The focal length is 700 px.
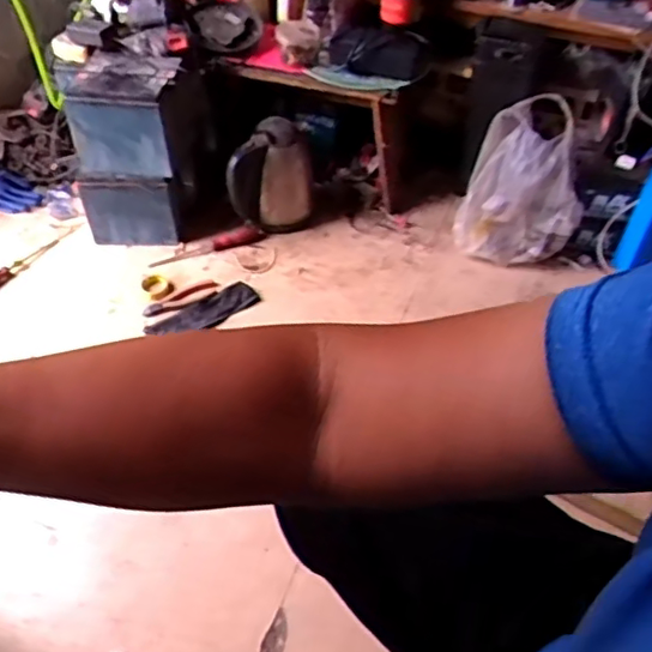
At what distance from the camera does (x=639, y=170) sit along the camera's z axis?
1406 mm

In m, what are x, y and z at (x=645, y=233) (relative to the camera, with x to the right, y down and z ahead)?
(0.627, -0.182, 1.370)

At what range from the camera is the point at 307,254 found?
59.71 inches

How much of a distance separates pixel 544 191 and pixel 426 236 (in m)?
0.286

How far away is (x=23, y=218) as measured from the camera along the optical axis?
1.533 metres

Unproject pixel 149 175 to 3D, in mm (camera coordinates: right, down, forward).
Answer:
(-347, -296, 1371)

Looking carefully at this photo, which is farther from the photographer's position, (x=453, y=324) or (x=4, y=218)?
(x=4, y=218)

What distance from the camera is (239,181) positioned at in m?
1.417

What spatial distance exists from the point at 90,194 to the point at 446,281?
75.5cm

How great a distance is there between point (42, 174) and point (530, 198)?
1114 mm

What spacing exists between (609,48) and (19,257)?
4.473 feet

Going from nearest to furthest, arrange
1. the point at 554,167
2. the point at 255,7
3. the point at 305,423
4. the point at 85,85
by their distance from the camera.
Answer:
the point at 305,423, the point at 85,85, the point at 554,167, the point at 255,7

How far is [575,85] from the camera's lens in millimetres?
1580

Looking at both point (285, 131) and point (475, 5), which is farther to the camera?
point (475, 5)

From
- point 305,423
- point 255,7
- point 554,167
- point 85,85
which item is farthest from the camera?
point 255,7

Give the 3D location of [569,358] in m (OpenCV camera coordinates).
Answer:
(0.100, 0.013, 0.285)

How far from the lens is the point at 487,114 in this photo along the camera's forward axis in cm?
163.2

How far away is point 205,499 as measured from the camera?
35.3cm

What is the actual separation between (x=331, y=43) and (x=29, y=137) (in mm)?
763

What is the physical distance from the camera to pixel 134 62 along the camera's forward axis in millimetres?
1346

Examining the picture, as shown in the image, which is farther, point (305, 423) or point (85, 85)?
point (85, 85)

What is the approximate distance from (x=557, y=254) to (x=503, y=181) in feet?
0.705

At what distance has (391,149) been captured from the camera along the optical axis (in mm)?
1547
